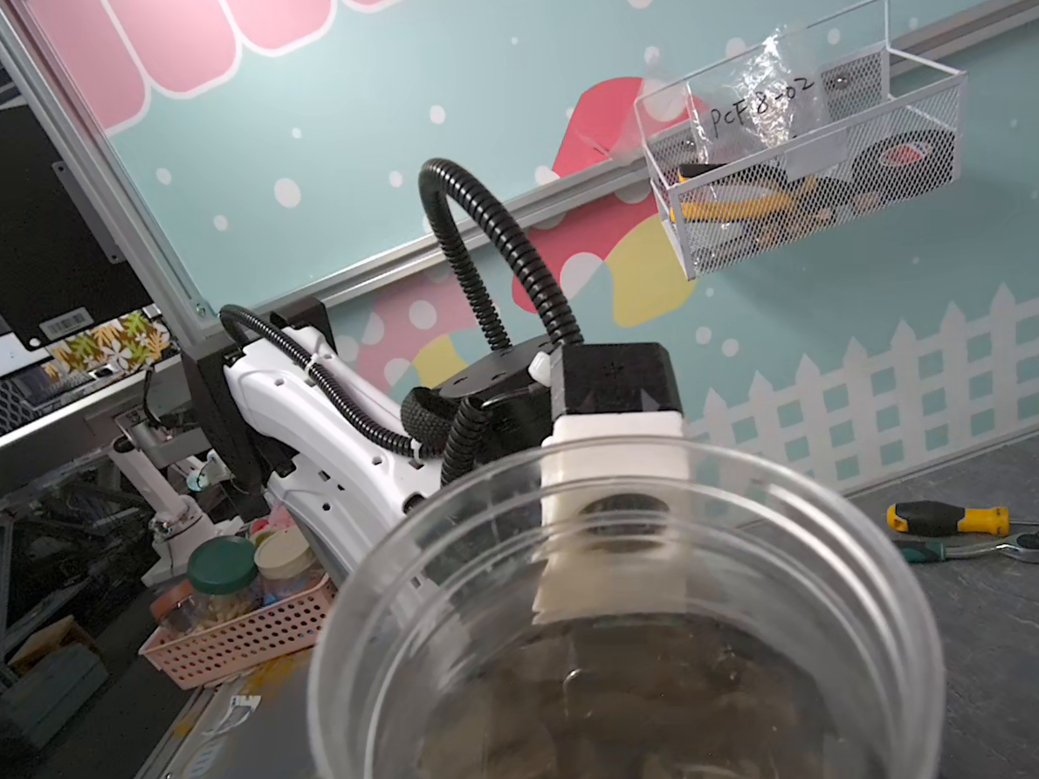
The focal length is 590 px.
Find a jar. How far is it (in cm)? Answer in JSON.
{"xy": [224, 560], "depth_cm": 78.1}
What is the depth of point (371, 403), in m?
0.372
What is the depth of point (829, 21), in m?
0.558
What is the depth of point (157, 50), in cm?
56.9
